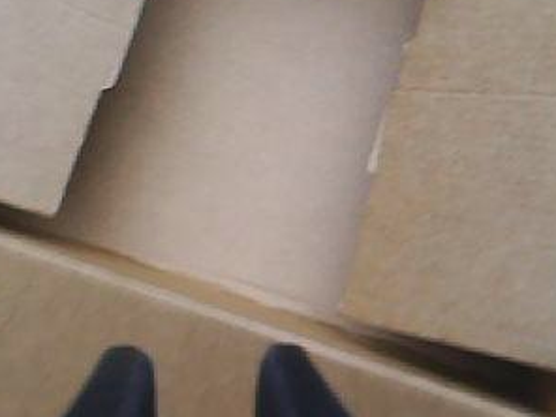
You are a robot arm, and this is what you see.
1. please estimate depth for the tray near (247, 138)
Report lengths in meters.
0.429
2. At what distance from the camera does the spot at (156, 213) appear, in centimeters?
42.4
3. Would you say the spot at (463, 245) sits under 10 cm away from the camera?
no
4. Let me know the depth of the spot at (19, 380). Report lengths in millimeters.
296
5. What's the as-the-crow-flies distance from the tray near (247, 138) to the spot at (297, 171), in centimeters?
2.9
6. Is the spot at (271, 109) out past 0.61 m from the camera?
no
